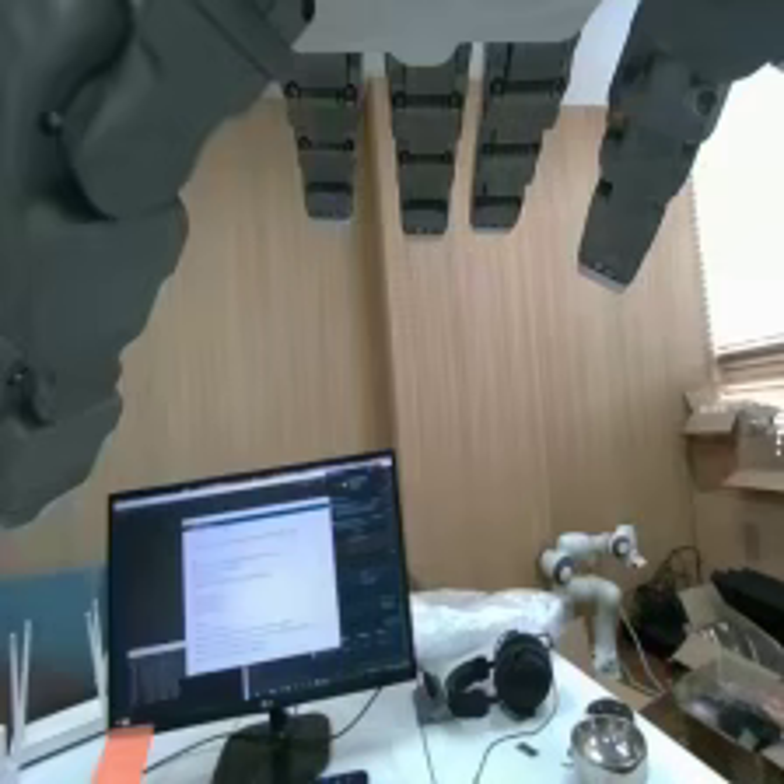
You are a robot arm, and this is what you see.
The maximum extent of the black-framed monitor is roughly 528mm.
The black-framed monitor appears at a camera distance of 882mm.
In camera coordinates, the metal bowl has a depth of 720mm.
